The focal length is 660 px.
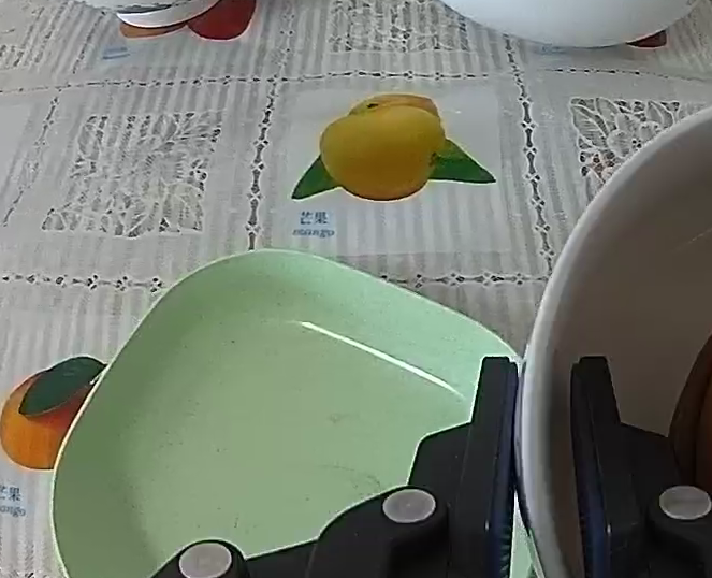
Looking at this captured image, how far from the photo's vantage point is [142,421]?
21.9 cm

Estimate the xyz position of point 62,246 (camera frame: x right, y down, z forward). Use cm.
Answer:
(-13.4, -1.5, 27.9)

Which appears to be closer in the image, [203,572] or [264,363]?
[203,572]

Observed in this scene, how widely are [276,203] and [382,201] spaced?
46mm

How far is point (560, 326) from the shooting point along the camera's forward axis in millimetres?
90

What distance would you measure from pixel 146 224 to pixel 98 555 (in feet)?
0.478

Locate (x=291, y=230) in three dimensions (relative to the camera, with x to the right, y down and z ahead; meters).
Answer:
(-0.028, -0.024, 0.279)

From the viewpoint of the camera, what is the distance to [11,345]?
25.7cm

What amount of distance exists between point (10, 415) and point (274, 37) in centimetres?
23.4

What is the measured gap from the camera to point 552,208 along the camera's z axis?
28.0cm

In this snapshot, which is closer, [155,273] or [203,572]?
[203,572]

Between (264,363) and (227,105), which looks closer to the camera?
(264,363)

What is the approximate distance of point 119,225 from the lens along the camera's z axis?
0.929 feet

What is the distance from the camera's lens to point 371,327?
231mm

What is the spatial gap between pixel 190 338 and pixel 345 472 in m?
0.070

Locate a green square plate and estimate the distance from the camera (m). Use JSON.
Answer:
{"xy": [263, 430], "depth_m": 0.225}

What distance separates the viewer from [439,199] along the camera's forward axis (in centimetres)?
28.4

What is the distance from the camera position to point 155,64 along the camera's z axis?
0.336 meters
